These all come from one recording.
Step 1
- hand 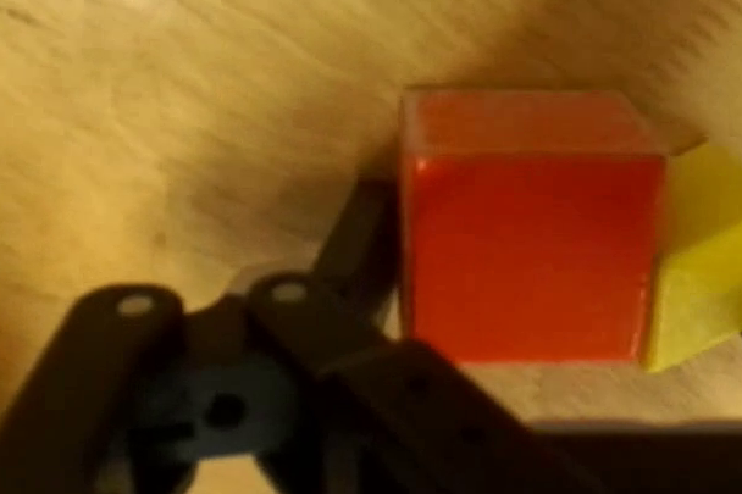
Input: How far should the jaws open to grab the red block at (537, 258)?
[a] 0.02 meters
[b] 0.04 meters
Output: b
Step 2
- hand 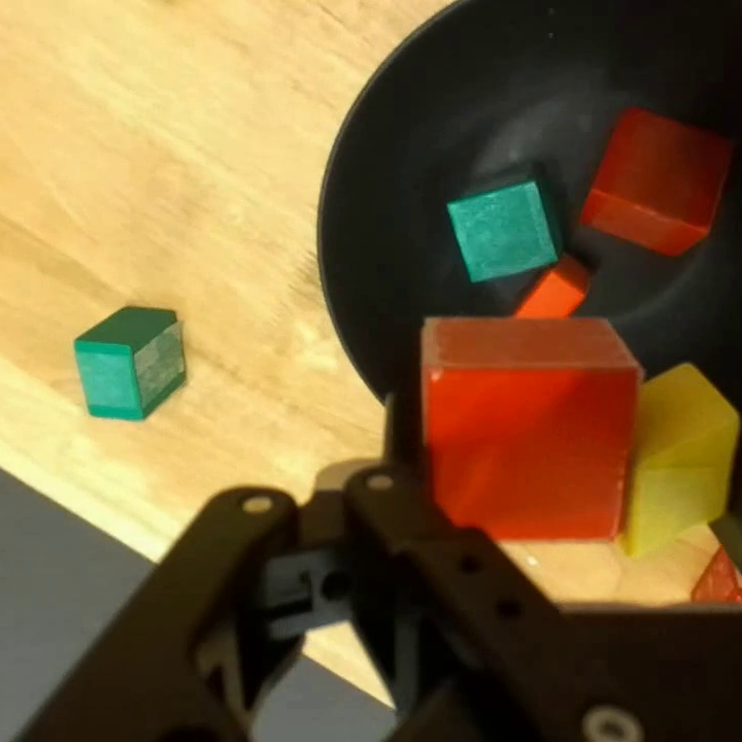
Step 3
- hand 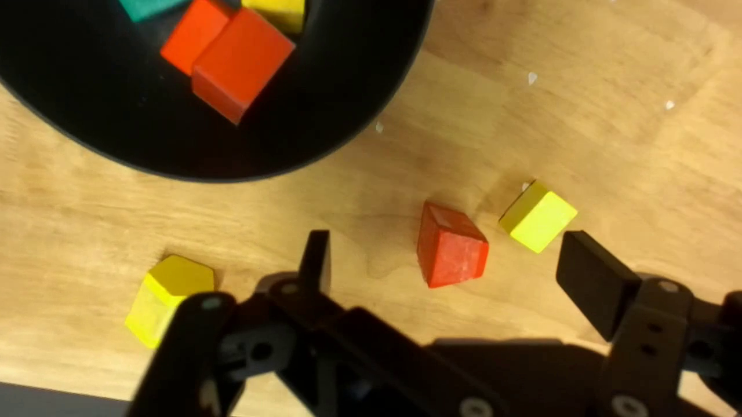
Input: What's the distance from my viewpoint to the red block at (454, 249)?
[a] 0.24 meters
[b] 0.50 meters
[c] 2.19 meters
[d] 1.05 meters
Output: a
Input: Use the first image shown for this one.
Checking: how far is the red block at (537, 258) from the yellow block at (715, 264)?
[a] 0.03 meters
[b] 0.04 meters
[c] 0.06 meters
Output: a
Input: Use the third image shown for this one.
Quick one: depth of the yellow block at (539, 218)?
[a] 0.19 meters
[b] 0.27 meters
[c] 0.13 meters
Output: b
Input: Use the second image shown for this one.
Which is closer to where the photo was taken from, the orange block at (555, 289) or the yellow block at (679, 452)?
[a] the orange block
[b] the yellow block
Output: b
